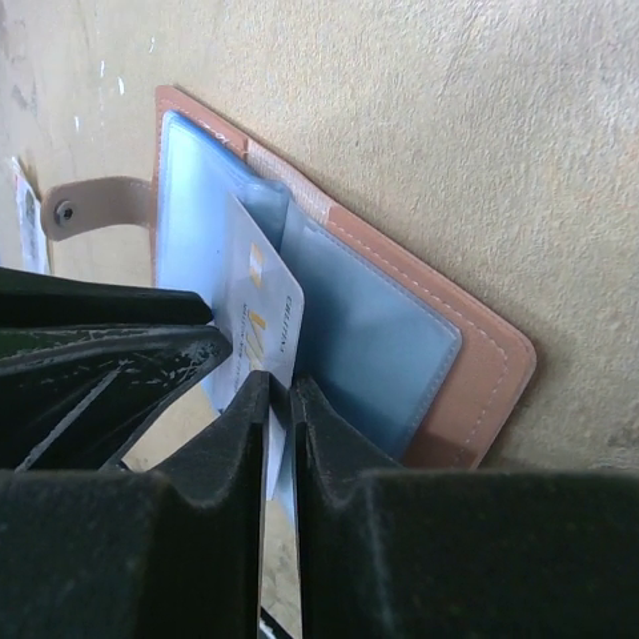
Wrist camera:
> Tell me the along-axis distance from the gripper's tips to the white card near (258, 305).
0.6 in
